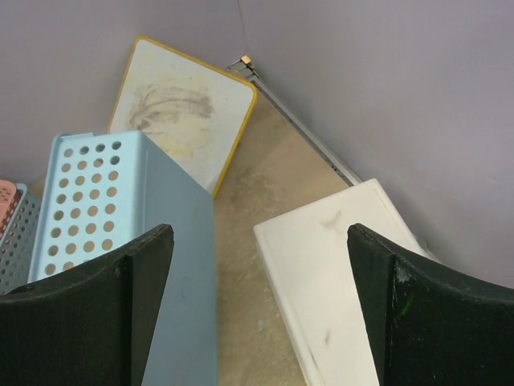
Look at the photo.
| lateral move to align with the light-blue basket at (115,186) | 11.9 cm left |
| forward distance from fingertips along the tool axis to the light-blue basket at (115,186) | 8.7 cm |
